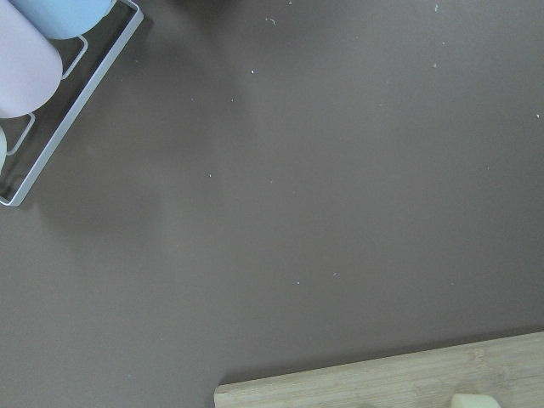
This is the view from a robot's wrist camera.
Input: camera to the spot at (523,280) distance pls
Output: 15.1 in
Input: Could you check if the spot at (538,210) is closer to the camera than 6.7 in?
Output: No
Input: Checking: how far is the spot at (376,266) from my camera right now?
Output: 15.1 in
